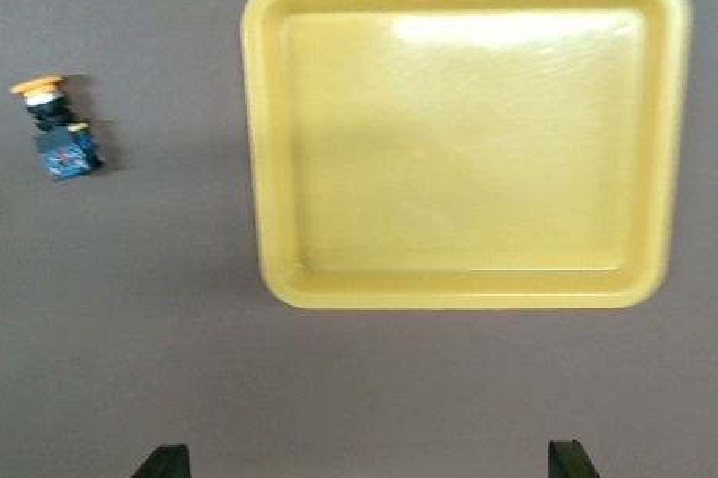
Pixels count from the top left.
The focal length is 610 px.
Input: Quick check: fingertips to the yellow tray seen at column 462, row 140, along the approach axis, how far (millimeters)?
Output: Approximately 347 mm.
